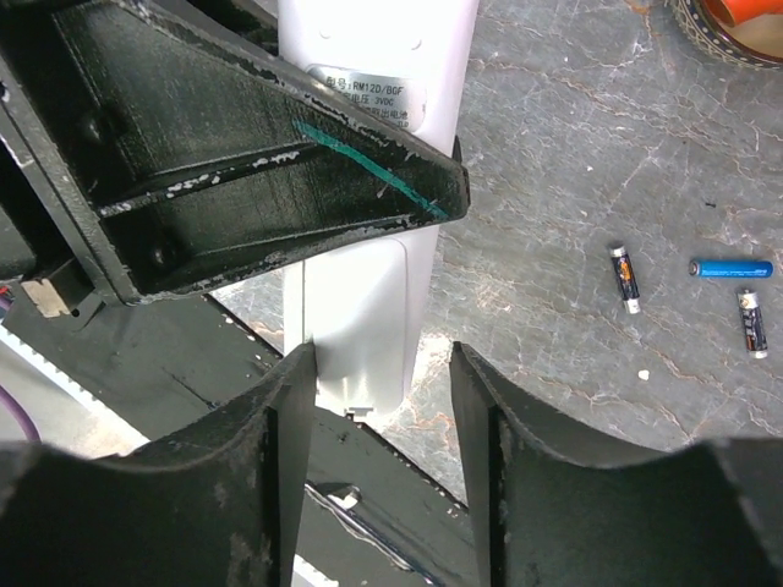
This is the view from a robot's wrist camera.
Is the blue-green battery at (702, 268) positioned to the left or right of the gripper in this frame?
That's right.
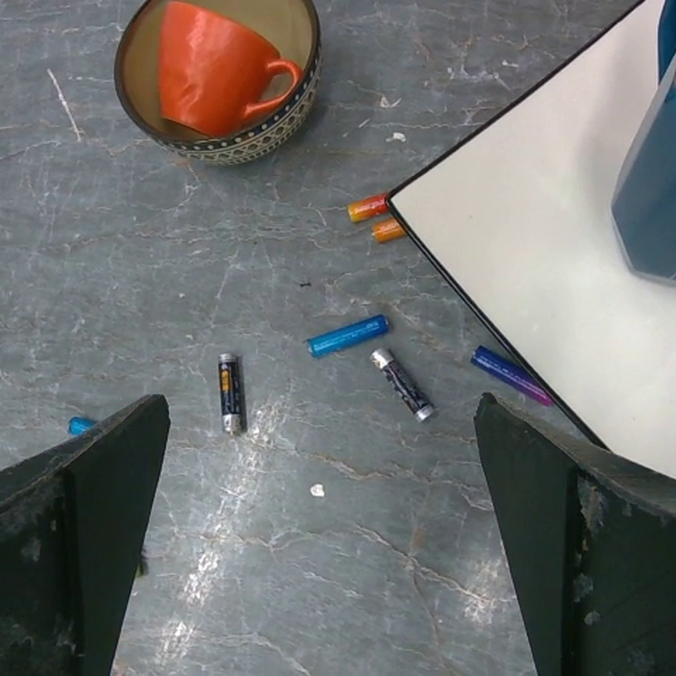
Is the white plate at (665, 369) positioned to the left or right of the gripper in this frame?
That's right.
